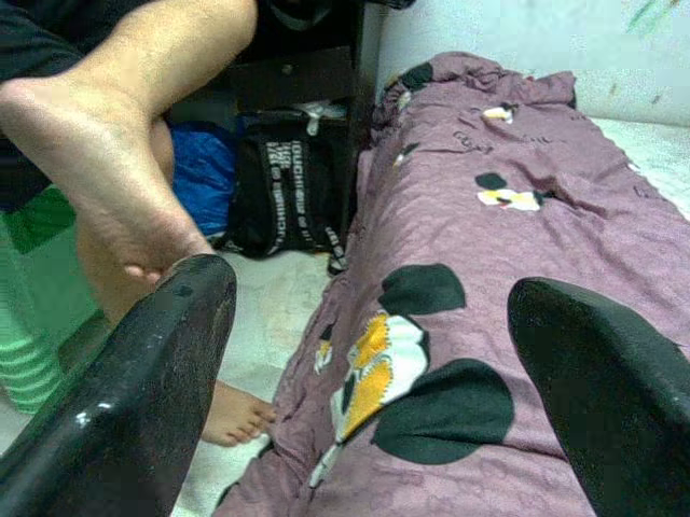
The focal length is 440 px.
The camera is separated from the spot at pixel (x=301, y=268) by 117.0 cm.
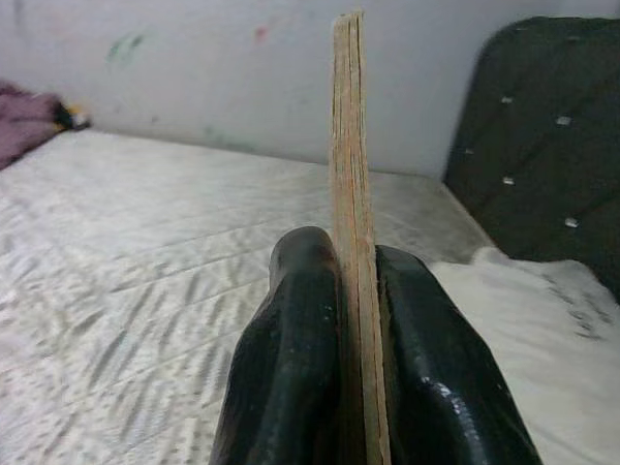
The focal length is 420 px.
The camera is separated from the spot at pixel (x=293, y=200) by 117.2 cm.
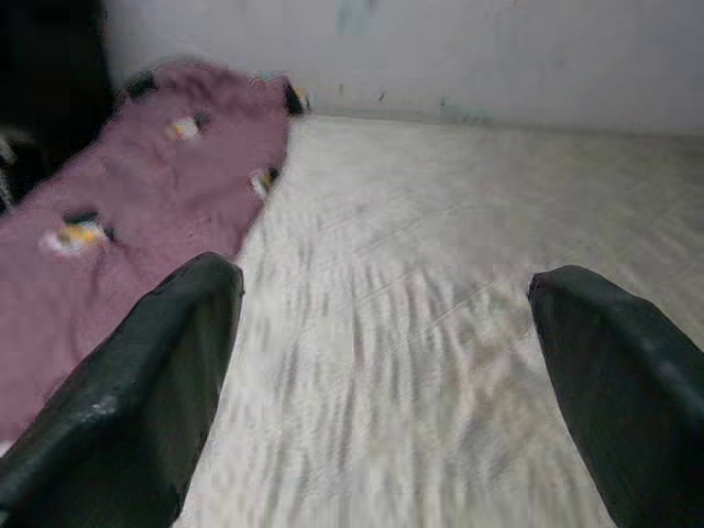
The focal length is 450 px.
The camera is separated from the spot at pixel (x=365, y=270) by 71.1 cm.
